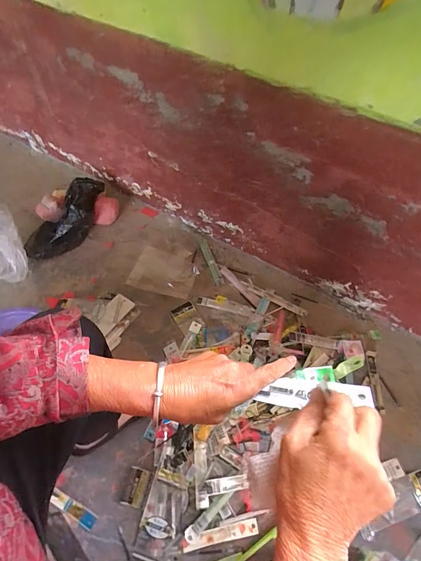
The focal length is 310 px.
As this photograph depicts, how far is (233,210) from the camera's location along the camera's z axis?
2.899ft

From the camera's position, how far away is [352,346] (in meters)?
0.827

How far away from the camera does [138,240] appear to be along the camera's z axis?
0.994m

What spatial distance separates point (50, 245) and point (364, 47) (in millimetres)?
882

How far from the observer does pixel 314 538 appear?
210 millimetres

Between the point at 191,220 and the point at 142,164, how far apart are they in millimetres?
223

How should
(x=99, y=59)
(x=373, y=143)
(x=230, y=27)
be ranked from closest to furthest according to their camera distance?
1. (x=373, y=143)
2. (x=99, y=59)
3. (x=230, y=27)

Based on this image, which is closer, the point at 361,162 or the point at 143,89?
the point at 361,162

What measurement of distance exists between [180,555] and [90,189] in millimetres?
977

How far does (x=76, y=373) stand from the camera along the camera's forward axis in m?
0.277

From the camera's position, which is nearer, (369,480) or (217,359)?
(369,480)

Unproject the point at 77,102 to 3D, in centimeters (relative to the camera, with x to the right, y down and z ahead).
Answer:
(-40.1, -53.5, 93.4)

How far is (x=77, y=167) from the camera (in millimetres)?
1111

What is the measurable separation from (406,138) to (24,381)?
658 mm

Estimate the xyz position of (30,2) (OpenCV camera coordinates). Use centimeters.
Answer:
(-42.6, -65.9, 73.6)

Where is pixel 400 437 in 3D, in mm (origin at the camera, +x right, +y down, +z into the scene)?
(436, 360, 715)

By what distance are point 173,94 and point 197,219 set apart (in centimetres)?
36.2

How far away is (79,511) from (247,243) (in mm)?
760

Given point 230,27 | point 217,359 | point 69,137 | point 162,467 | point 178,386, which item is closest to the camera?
point 178,386

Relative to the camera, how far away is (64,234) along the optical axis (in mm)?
909

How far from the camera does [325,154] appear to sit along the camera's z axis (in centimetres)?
63.3

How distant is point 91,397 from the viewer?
278 millimetres
